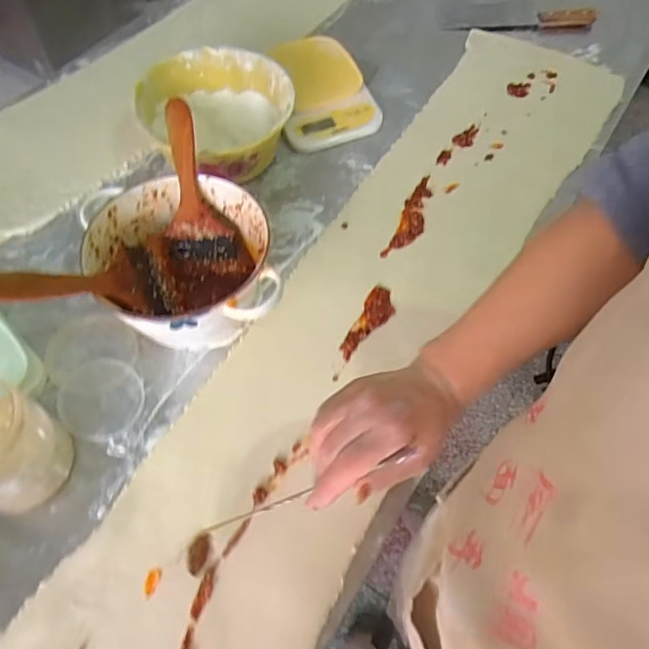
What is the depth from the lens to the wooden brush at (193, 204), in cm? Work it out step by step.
Edges: (169, 100), (242, 273)
Real size across the line of sight ~ 21.7 cm
Size in pixels = sqrt((242 - 169)**2 + (273 - 100)**2) = 188 px
Focal length ~ 530 px
Distance from the camera = focal length * real size / size in pixels = 530 * 21.7 / 188 = 61.2 cm
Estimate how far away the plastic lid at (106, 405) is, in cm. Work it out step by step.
Edges: (56, 400), (144, 400)
Real size across the line of sight ~ 9.3 cm
Size in pixels = 144 - 56 = 88 px
Distance from the camera = focal length * real size / size in pixels = 530 * 9.3 / 88 = 56.0 cm
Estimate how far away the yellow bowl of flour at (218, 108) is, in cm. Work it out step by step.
Edges: (134, 109), (293, 109)
Real size across the line of sight ~ 21.7 cm
Size in pixels = 293 - 134 = 159 px
Distance from the camera = focal length * real size / size in pixels = 530 * 21.7 / 159 = 72.3 cm
